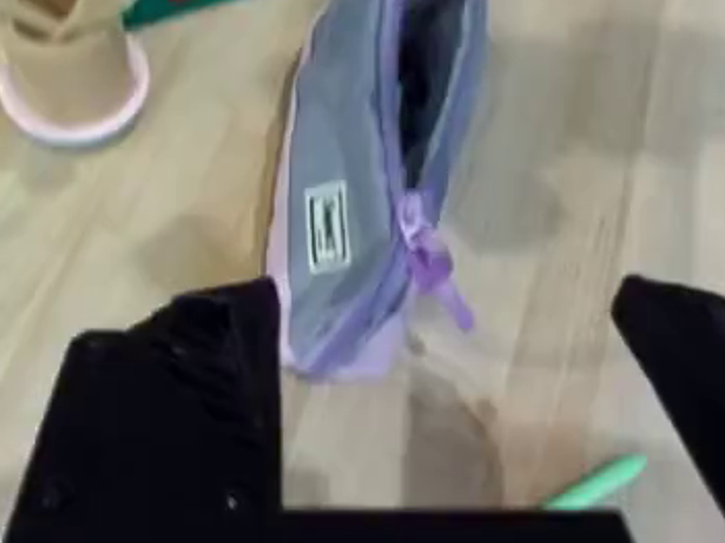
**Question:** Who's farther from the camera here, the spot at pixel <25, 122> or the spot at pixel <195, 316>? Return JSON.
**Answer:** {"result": "spot at pixel <25, 122>"}

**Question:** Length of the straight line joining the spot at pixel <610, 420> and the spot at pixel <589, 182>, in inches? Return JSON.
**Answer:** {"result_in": 5.4}

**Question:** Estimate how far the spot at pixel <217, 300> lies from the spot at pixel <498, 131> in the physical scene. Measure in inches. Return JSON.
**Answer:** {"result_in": 13.3}

